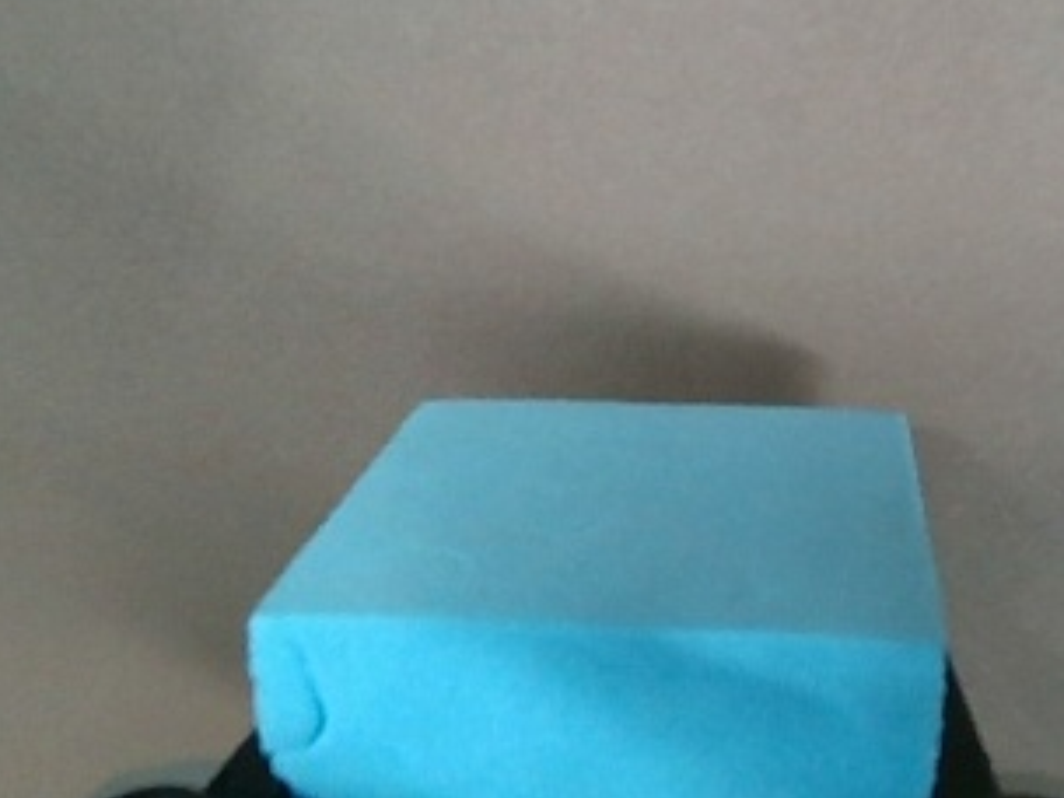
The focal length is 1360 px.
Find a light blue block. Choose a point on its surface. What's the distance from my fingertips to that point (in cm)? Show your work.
Where the fingertips would meet: at (636, 738), depth ≈ 16.4 cm
Light blue block: at (596, 666), depth ≈ 11.7 cm
Forward = object depth − fingertip depth = 11.7 − 16.4 = -4.7 cm
Right of the fingertips ≈ 0.0 cm
Down from the fingertips ≈ -2.4 cm
Total distance = √(forward² + right² + down²) = √((-4.7)² + 0.0² + (-2.4)²) = 5.3 cm
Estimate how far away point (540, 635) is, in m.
0.117
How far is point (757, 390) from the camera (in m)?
0.191
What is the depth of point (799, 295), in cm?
18.8
